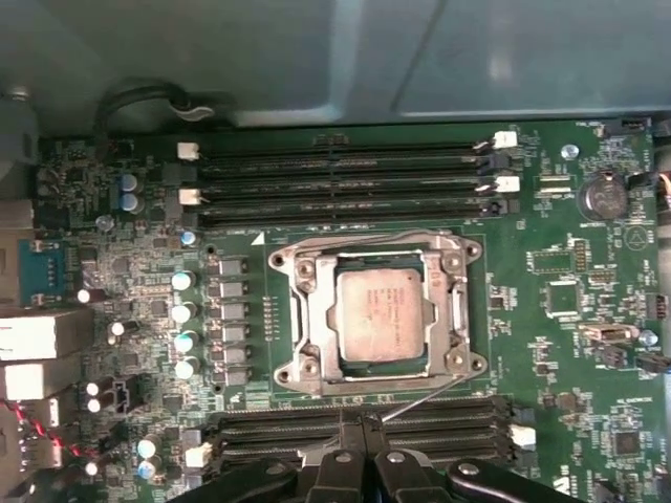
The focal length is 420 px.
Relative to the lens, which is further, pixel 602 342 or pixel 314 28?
pixel 602 342

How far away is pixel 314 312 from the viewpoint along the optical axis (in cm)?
19.4

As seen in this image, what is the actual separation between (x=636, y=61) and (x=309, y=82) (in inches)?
4.76

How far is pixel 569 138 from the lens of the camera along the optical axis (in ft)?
0.676

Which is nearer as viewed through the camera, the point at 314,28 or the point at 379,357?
the point at 314,28

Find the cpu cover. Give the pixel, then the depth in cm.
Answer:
(458, 310), 19.6 cm

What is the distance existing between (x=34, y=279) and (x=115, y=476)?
10.1cm

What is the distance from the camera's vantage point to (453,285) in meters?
0.197

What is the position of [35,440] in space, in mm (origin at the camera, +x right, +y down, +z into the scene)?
(-133, 81, 181)

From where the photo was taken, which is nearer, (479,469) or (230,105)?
(479,469)

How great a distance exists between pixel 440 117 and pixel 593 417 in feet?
0.549

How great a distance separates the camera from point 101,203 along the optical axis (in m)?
0.197

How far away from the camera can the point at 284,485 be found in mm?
100

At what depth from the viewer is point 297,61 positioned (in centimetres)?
14.6

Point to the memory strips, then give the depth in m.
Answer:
(336, 178), 0.198 m

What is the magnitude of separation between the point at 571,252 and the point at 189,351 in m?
0.194

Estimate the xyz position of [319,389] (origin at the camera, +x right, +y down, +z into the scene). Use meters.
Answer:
(-0.008, 0.064, 0.199)

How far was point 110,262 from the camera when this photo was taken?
0.647 feet

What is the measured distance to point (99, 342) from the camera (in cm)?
19.7
